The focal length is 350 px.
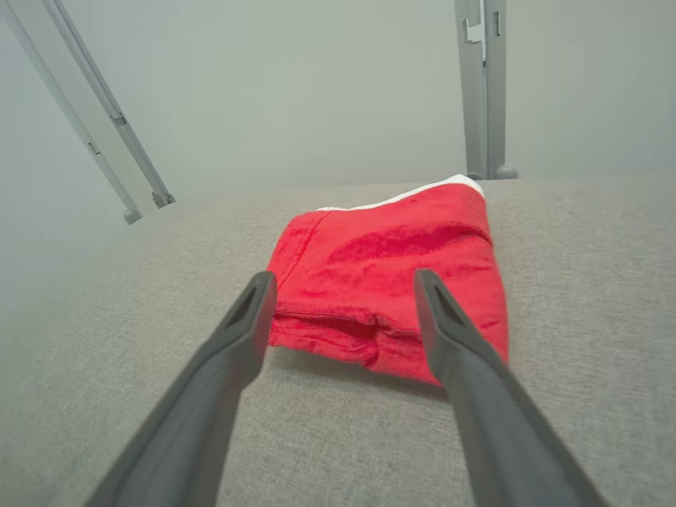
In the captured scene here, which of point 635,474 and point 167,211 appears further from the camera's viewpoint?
point 167,211

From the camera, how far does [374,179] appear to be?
80.6cm

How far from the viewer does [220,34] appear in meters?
0.754

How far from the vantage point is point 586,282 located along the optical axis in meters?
0.231

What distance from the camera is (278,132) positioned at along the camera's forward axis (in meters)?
0.846

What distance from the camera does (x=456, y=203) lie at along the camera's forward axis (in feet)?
0.871

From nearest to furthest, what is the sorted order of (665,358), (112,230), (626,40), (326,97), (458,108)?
(665,358), (626,40), (458,108), (326,97), (112,230)

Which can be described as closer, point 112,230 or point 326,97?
point 326,97

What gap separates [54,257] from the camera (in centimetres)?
91.0

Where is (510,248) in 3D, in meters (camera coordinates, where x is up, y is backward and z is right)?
(0.003, -0.278, 0.137)

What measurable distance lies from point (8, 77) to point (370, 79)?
891mm

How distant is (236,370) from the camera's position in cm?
7.7

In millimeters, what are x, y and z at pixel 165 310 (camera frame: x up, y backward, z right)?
(-57, -341, -171)

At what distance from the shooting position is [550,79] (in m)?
0.558

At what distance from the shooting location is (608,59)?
509 mm

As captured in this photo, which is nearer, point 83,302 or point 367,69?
point 83,302

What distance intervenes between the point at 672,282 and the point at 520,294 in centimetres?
9.0

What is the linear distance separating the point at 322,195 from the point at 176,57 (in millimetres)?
671

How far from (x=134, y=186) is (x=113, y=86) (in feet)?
1.002

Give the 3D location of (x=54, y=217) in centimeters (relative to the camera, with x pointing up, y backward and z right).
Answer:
(9.8, -90.8, -76.9)

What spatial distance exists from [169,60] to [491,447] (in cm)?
105.7

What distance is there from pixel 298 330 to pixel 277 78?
70.8cm

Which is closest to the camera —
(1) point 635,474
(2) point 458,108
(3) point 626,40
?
(1) point 635,474
